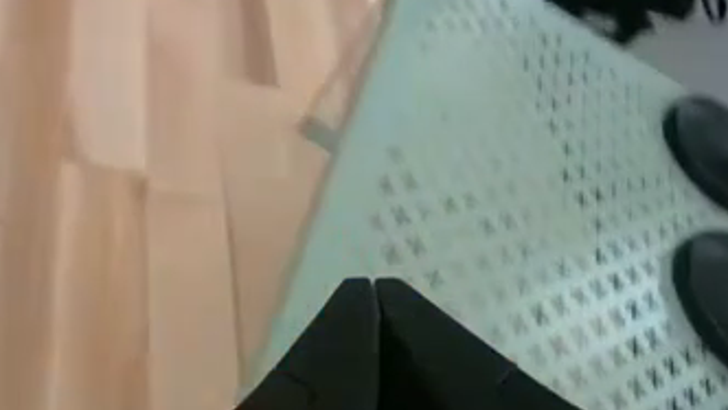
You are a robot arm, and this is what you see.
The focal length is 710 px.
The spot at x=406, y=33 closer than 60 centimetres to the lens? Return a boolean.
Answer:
true
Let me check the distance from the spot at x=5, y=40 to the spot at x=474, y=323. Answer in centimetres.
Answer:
31.8
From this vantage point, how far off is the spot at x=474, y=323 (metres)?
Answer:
0.228
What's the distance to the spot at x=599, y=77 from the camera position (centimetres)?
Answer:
34.8
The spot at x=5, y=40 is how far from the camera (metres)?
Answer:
0.390
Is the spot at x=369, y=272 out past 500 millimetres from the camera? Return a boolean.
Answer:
false
